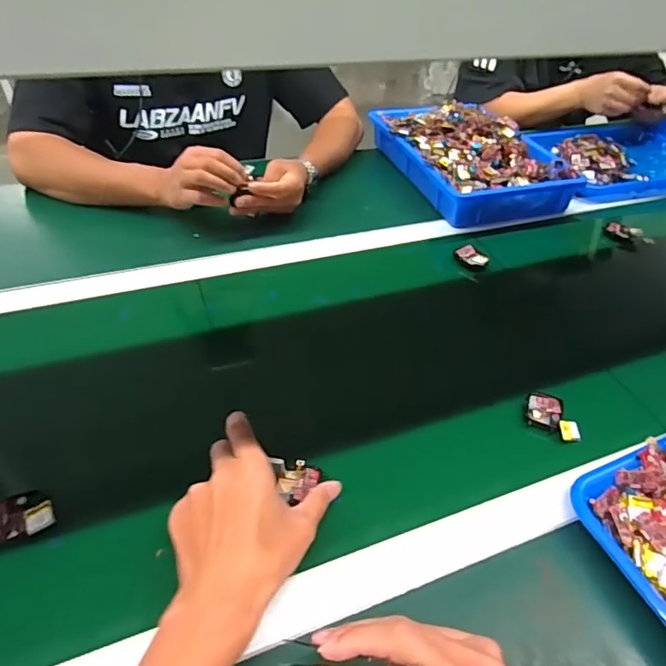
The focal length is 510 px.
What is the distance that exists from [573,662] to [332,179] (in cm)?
78.5

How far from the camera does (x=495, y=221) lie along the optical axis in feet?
2.527

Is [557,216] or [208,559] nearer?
[208,559]

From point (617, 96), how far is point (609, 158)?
12.6cm

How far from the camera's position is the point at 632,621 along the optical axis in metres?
0.364

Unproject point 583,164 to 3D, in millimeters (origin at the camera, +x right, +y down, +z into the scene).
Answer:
(467, -314, 902)

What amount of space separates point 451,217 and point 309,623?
585mm

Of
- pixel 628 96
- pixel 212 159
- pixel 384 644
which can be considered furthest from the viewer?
pixel 628 96

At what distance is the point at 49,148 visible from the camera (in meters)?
0.762

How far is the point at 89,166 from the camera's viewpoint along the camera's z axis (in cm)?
74.5

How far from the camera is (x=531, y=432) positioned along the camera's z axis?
1.635ft

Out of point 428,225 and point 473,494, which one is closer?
point 473,494

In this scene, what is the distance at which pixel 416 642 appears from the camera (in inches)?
10.35

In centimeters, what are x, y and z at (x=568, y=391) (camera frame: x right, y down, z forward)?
(26.7, 6.5, 55.2)

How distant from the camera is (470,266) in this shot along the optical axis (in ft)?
2.292

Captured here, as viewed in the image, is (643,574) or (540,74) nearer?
(643,574)

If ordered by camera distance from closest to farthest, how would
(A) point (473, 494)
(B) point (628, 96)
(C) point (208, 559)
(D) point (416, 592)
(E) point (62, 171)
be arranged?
(C) point (208, 559)
(D) point (416, 592)
(A) point (473, 494)
(E) point (62, 171)
(B) point (628, 96)

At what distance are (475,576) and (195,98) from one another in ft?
2.819

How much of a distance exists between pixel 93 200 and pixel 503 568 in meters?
0.719

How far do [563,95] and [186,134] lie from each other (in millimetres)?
766

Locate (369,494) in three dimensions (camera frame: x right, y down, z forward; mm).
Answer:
(38, 158, 500)

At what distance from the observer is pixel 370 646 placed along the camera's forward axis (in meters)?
0.272

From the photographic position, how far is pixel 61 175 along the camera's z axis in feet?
2.514
